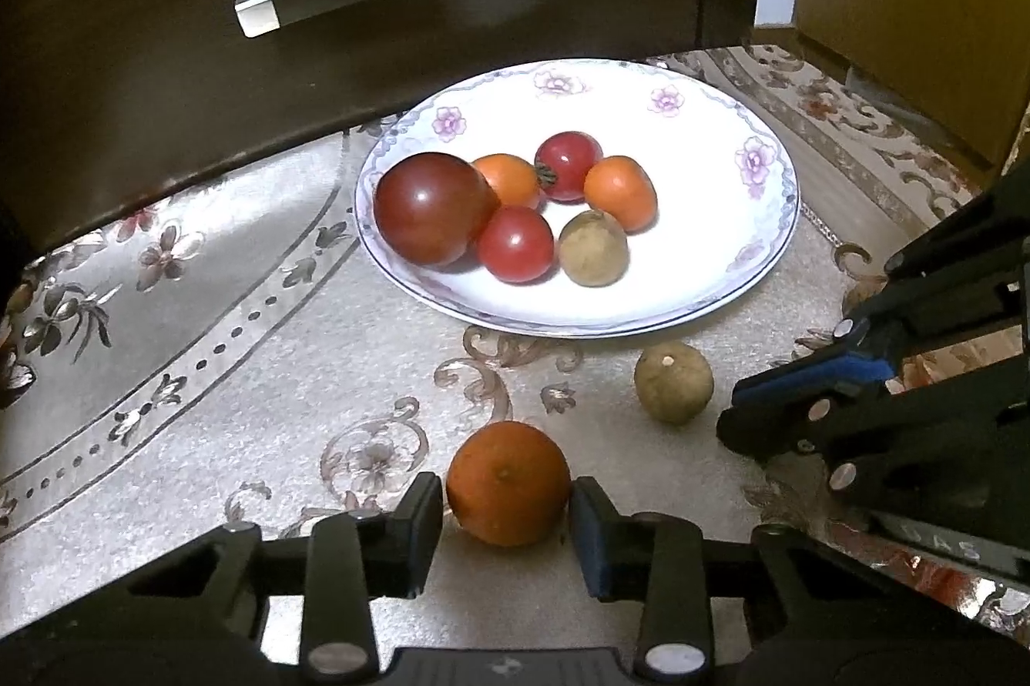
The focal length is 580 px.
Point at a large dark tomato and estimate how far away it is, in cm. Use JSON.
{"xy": [433, 206], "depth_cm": 19.1}
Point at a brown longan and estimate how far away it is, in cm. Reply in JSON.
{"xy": [593, 249], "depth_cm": 19.7}
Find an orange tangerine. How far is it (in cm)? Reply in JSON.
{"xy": [508, 495], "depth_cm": 14.3}
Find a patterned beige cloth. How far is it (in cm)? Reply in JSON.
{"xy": [208, 360], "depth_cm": 21.7}
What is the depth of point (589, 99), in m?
0.27
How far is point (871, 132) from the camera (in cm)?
27.2
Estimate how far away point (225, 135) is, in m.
0.27
